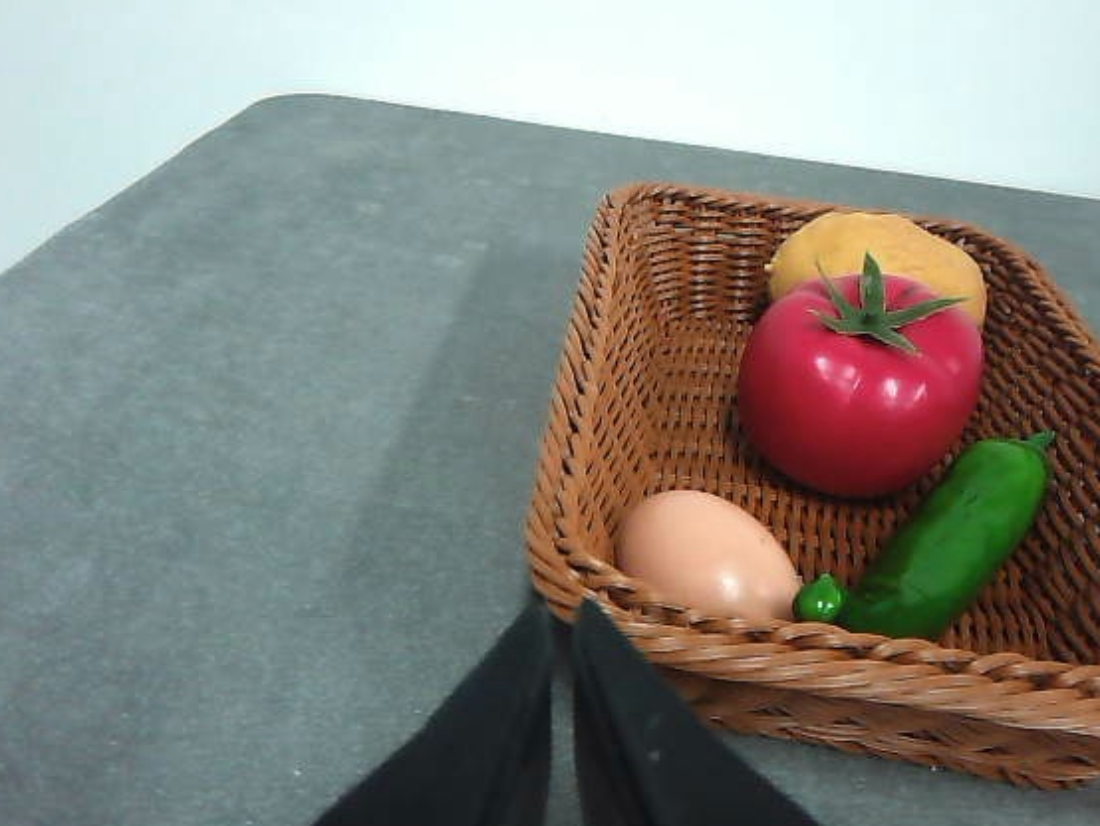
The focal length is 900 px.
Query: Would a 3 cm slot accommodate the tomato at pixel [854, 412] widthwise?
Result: No.
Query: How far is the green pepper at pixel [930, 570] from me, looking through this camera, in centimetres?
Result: 26.3 cm.
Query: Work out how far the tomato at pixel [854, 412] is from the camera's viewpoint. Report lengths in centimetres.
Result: 29.2 cm.
